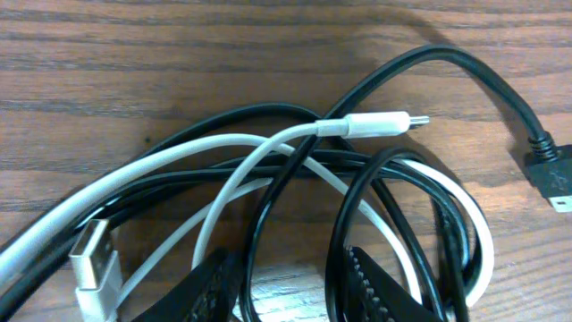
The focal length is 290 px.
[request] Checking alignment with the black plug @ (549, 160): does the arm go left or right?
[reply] right
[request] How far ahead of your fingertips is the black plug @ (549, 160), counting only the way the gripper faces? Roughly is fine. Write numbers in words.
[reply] three centimetres
